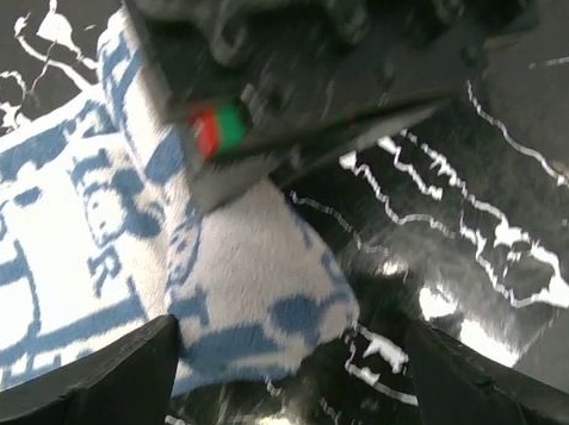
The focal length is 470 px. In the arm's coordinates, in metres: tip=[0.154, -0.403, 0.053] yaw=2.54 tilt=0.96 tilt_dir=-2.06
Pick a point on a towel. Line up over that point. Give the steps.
Towel: pixel (63, 235)
Going straight down, the gripper lands at: (293, 334)
Error right in the picture: about -0.112 m
Error up in the picture: about 0.041 m
Picture right, in the arm's axes = (cos(yaw), sin(yaw)) = (cos(2.54), sin(2.54)) = (-0.824, 0.566)
Picture up, in the arm's axes = (-sin(yaw), cos(yaw)) = (-0.566, -0.824)
Move = error right * picture right + error up * picture up = -0.112 * (-0.824, 0.566) + 0.041 * (-0.566, -0.824) = (0.069, -0.097) m
Goal = tip + move = (0.154, -0.403) + (0.069, -0.097) = (0.223, -0.500) m
Distance to move = sqrt(0.069^2 + (-0.097)^2) = 0.119 m
Lined up before moving (within 0.02 m)? 0.119 >= 0.02, so no
